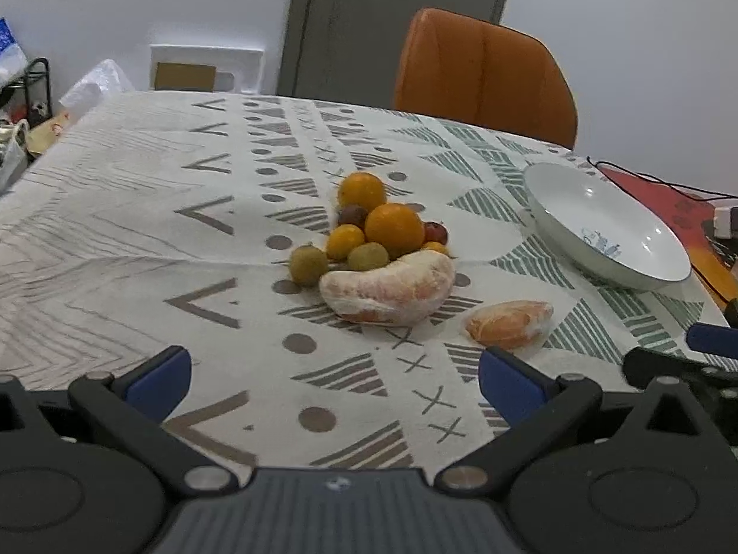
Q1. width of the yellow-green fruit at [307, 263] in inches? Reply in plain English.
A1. That'd be about 1.0 inches.

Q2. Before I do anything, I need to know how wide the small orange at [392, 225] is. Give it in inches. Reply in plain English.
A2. roughly 1.7 inches

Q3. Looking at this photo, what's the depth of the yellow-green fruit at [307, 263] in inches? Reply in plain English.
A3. 10.5 inches.

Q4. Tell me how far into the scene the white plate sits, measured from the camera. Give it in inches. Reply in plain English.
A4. Roughly 17.2 inches from the viewpoint.

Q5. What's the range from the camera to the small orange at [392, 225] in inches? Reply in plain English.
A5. The depth is 11.7 inches.

